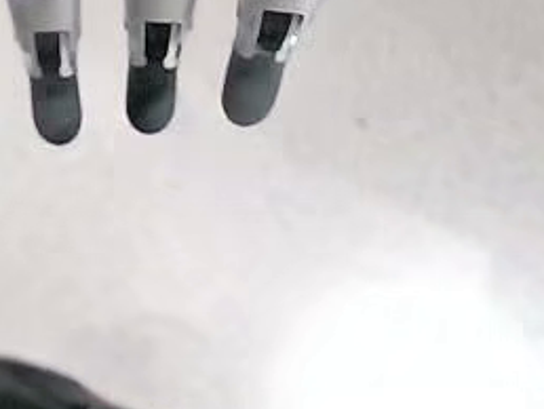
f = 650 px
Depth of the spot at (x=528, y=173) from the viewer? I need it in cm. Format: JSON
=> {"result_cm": 55.1}
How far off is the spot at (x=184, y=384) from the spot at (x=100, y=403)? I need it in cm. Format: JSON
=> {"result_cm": 6.7}
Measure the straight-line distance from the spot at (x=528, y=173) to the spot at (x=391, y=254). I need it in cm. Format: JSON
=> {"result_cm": 11.8}
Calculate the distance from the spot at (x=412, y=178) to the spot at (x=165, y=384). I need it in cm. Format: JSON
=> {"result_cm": 24.6}
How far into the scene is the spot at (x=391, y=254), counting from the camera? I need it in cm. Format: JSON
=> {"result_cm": 52.7}
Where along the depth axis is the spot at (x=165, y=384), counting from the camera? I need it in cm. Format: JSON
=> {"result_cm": 48.8}
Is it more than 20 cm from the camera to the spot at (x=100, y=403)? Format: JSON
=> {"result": true}
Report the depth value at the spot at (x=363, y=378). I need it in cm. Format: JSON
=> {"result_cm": 50.8}
